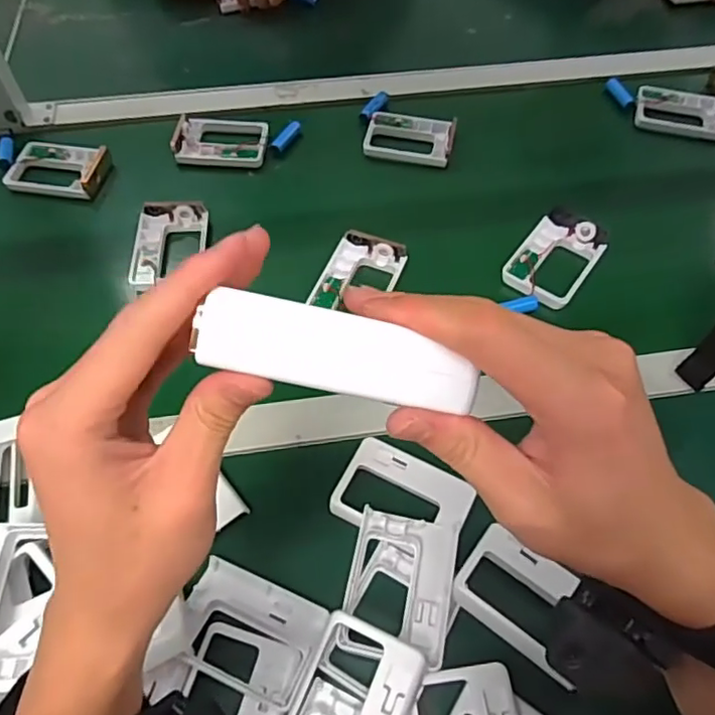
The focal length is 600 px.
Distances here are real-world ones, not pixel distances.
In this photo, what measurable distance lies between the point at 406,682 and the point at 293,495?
0.150m

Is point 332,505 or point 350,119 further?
point 350,119

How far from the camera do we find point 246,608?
1.305ft

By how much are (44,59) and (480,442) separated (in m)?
0.857

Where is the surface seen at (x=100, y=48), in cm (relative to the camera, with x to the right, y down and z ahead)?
(-34.3, -41.1, 79.4)

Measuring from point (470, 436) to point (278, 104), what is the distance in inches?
25.67

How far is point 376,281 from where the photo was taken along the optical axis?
578 millimetres

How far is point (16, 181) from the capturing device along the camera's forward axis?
64.6 cm

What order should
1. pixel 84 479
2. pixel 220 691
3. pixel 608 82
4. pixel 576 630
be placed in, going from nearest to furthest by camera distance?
pixel 84 479 < pixel 576 630 < pixel 220 691 < pixel 608 82

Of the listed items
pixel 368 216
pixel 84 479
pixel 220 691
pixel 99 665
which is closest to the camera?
pixel 84 479

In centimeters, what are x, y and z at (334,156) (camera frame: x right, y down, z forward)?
(-2.6, -22.9, 68.0)

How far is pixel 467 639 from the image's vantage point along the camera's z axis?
38.9cm

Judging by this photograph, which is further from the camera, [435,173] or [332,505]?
[435,173]

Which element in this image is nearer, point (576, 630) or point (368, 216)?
point (576, 630)

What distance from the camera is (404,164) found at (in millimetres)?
675

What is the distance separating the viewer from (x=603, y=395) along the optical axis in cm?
17.6

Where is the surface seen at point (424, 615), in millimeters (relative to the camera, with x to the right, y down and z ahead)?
(44, 168, 388)

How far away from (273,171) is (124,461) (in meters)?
0.536

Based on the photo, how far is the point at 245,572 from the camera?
0.413 metres

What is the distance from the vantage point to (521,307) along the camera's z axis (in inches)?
21.91

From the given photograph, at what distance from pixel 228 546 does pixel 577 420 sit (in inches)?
12.43

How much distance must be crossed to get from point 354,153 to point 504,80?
0.235m

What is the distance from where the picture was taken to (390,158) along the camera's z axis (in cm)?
67.8
